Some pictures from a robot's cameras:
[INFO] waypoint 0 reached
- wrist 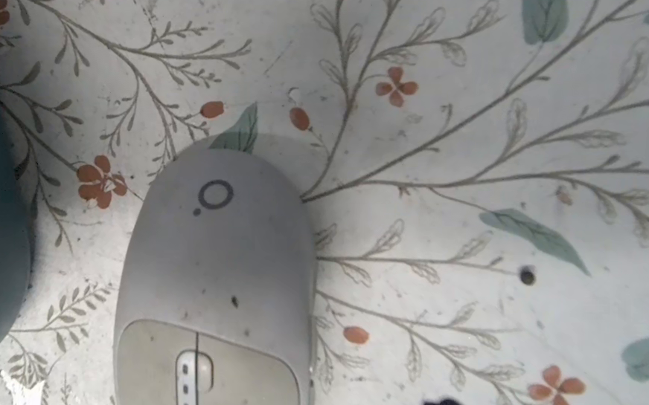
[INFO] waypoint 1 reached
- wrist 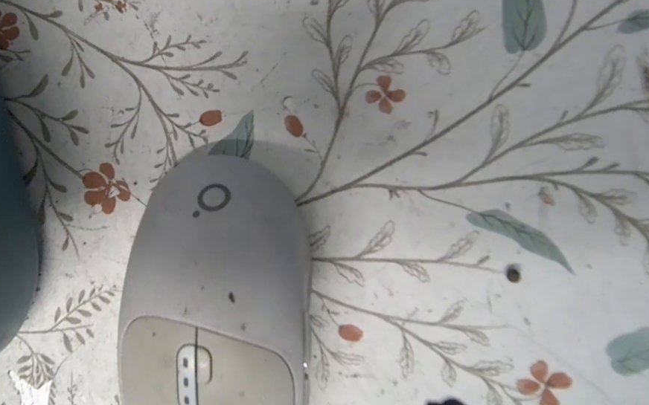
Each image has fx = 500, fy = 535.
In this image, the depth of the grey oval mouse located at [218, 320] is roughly 150 millimeters.
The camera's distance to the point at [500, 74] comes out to 185 millimeters.
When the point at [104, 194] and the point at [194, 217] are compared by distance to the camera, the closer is the point at [194, 217].
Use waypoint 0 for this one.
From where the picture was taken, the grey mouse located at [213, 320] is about 142 millimeters away.
